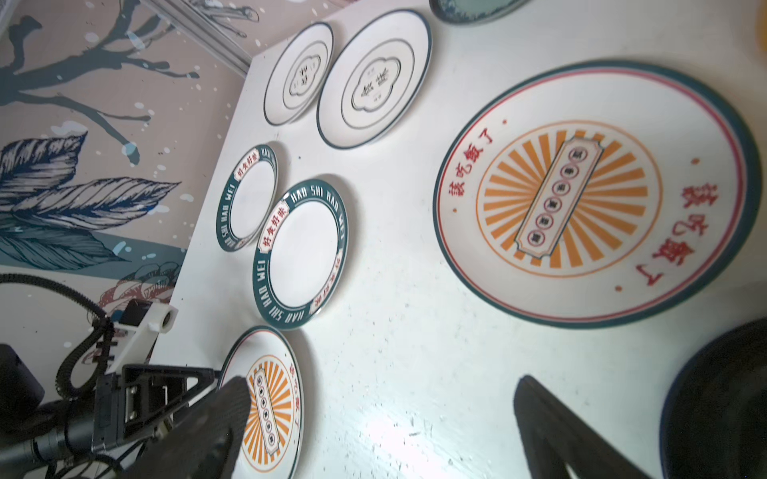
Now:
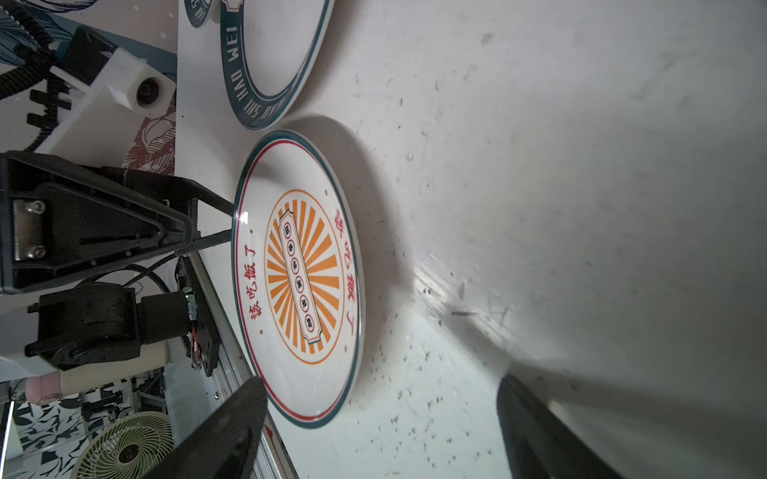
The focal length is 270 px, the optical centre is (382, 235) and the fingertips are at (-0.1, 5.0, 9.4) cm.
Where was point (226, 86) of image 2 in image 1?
[254, 295]
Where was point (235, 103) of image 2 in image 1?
[261, 307]
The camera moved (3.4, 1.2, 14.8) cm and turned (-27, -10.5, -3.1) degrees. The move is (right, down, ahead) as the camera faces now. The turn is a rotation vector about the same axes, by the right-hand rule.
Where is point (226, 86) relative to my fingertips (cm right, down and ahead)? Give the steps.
In image 1: (254, 295)
Lens distortion: small
Corrected for the turn = (254, 295) rotated by (27, 10.5, 3.1) degrees = (310, 160)
Disparity in x = 310 - 226 = 84 px
Pixels from centre = 310 - 382 = -72 px
Depth = (focal length × move right - pixels from centre × move ahead) / disparity = (270 × 3.4 - (-72) × 14.8) / 84 = (918 - (-1065.6)) / 84 = 1983.6 / 84 = 23.6 cm
Right of the camera ≈ -13.6 cm
Down from the camera ≈ -12.2 cm
Offset = (right, down, depth) - fingertips = (-13.6, -12.2, 23.6) - (-0.1, 5.0, 9.4) = (-13.5, -17.2, 14.2) cm
Between the fingers? no
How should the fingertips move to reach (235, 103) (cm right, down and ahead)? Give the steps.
In image 1: (261, 307)
Lens distortion: small
Corrected for the turn = (261, 307) rotated by (27, 10.5, 3.1) degrees = (318, 172)
Disparity in x = 318 - 235 = 83 px
Pixels from centre = 318 - 382 = -64 px
Depth = (focal length × move right - pixels from centre × move ahead) / disparity = (270 × 3.4 - (-64) × 14.8) / 83 = (918 - (-947.2)) / 83 = 1865.2 / 83 = 22.5 cm
Right of the camera ≈ -12.3 cm
Down from the camera ≈ -10.3 cm
Offset = (right, down, depth) - fingertips = (-12.3, -10.3, 22.5) - (-0.1, 5.0, 9.4) = (-12.2, -15.3, 13.1) cm
Between the fingers? no
